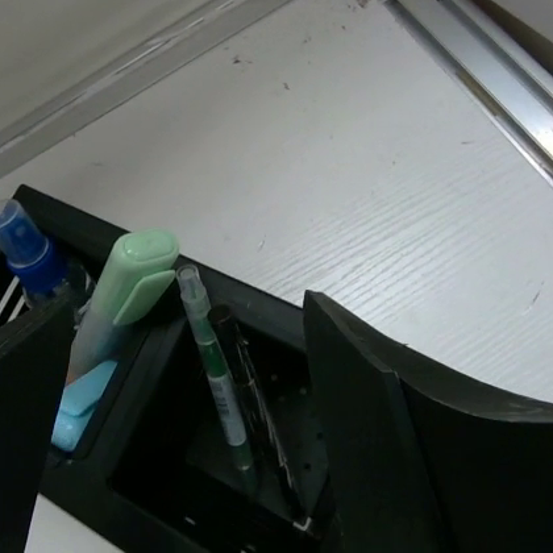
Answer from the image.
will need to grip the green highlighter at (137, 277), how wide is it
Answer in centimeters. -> The green highlighter at (137, 277): about 2.0 cm.
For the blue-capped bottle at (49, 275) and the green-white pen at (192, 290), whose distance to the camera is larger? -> The blue-capped bottle, by depth.
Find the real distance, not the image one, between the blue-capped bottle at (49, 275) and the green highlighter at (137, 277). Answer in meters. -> Close to 0.074 m.
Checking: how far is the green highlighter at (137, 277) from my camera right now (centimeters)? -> About 16.9 cm from the camera.
